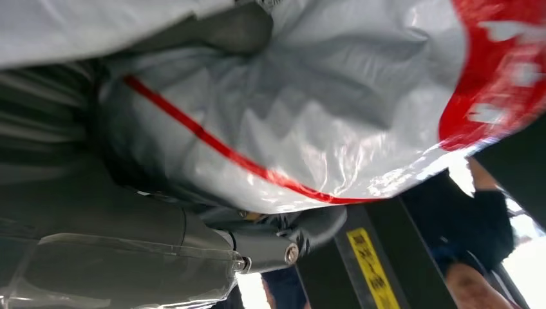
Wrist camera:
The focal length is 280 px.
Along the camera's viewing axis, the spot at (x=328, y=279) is 0.305 m out.
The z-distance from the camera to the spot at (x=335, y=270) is 0.307 m.
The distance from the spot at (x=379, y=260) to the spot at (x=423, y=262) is 0.046 m.
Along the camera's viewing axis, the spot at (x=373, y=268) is 0.303 m out.
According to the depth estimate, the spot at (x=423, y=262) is 0.299 m from the camera.
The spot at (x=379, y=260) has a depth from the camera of 0.304 m.
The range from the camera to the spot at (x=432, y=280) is 0.292 m.
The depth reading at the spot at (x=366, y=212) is 0.323 m.
